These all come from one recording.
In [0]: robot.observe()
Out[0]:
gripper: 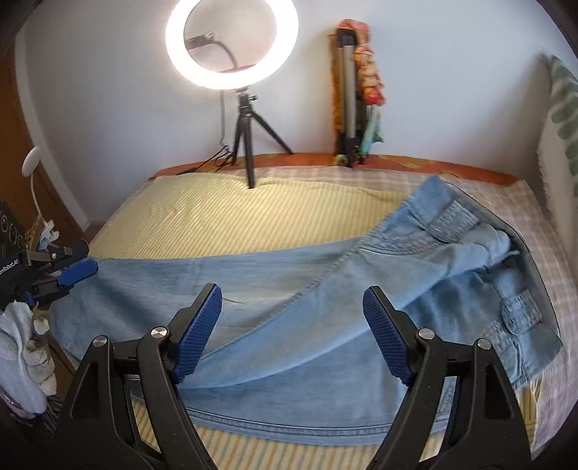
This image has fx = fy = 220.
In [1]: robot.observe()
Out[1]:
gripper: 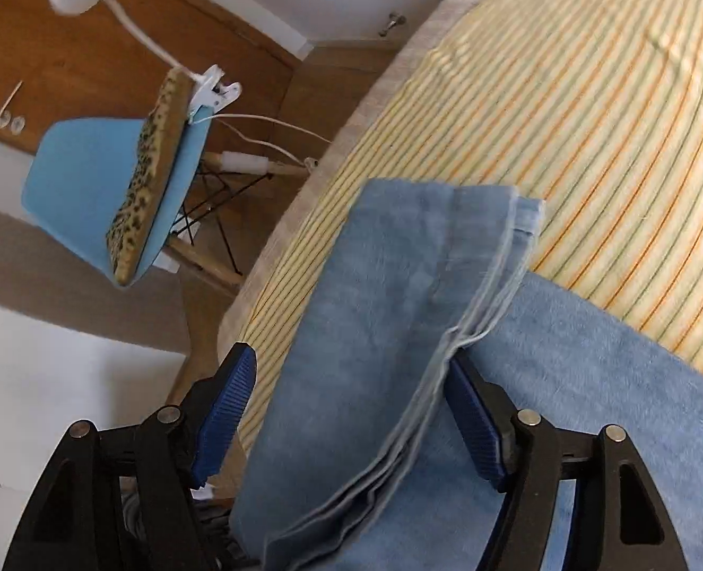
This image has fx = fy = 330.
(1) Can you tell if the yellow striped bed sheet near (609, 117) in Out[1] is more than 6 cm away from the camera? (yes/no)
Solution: Yes
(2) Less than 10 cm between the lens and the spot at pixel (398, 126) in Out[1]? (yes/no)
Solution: No
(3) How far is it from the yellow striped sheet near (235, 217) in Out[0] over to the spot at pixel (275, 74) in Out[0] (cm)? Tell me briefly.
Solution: 33.2 cm or so.
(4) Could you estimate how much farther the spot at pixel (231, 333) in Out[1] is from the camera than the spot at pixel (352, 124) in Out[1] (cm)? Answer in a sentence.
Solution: The gap is 6.0 cm.
